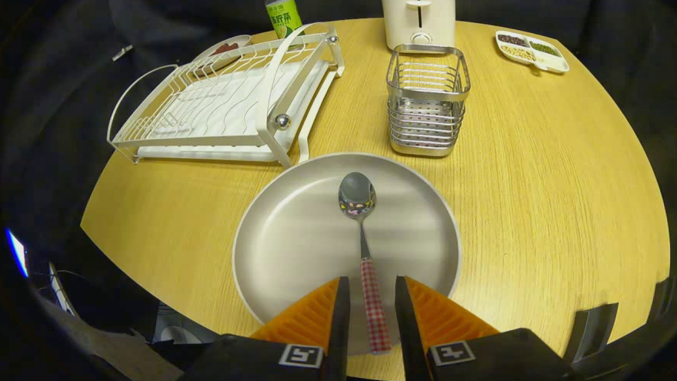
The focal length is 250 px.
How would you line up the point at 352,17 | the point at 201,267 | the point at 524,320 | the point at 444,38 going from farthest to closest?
the point at 352,17
the point at 444,38
the point at 201,267
the point at 524,320

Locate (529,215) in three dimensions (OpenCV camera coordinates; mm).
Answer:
(180, 30, 189)

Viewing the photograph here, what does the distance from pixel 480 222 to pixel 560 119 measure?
0.749 feet

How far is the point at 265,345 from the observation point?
71mm

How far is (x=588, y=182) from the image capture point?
18.0 centimetres

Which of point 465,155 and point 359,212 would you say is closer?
point 359,212

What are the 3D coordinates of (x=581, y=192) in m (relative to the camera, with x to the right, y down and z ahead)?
(0.262, 0.006, 0.178)

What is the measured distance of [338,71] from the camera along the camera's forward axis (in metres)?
0.37

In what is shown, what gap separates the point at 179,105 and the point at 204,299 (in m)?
0.48

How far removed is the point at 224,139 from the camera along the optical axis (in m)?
0.24

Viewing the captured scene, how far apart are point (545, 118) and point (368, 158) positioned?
0.26 metres

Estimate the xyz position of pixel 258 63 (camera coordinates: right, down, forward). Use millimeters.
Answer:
(-182, -308, 461)

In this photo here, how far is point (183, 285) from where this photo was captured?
9.71 inches

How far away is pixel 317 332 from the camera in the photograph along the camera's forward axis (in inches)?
3.47

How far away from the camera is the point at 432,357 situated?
60 millimetres

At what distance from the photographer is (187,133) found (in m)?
0.39

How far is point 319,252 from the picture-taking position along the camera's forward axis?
220mm

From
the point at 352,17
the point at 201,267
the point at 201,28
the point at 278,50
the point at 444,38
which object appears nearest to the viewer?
the point at 278,50

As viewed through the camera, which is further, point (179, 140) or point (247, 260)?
point (179, 140)

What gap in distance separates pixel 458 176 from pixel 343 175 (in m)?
0.12

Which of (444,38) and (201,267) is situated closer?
(201,267)

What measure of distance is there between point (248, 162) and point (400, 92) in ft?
0.71

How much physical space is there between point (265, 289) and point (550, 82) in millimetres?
524
